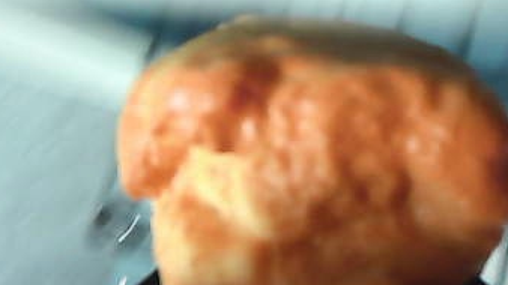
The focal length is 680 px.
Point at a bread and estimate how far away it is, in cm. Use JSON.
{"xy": [332, 170], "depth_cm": 7.3}
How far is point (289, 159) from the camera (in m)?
0.074
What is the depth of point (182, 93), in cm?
7.8
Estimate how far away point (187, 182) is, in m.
0.078
